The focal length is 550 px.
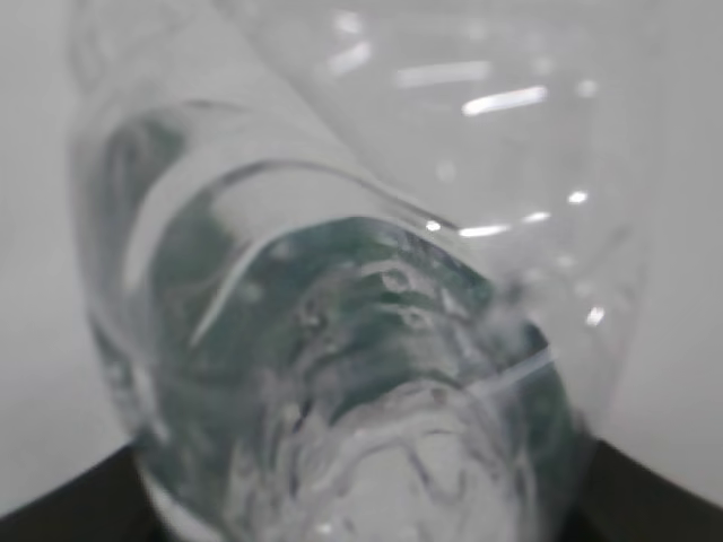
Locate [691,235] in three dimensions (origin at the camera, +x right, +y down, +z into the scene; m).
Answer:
(0.255, -0.012, 0.435)

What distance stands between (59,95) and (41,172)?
0.213ft

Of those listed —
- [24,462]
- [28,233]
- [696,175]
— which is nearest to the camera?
[24,462]

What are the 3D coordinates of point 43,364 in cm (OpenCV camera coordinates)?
(-13.3, 4.7, 23.2)

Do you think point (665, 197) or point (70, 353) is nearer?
point (70, 353)

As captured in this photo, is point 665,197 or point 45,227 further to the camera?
point 665,197

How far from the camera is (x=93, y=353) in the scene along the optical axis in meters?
0.249

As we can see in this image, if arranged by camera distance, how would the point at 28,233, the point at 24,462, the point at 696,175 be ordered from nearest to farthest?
the point at 24,462 → the point at 28,233 → the point at 696,175

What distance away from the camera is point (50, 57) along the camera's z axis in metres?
0.340

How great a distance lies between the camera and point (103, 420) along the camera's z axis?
234 mm

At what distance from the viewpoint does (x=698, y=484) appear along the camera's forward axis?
495 mm

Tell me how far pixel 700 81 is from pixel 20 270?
0.435m

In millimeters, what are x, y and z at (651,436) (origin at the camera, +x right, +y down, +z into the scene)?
(253, 164, 493)

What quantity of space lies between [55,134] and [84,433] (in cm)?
16.9

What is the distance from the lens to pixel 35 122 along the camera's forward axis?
0.302 meters

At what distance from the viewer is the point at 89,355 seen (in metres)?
0.247

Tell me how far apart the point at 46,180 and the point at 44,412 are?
0.125 m

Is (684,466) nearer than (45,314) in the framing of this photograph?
No

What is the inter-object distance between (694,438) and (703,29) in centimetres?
33.6

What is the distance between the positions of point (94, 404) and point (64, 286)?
2.32 inches

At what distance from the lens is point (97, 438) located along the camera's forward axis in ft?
0.748

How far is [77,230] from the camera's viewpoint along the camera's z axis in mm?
282

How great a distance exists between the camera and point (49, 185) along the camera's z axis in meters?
0.285
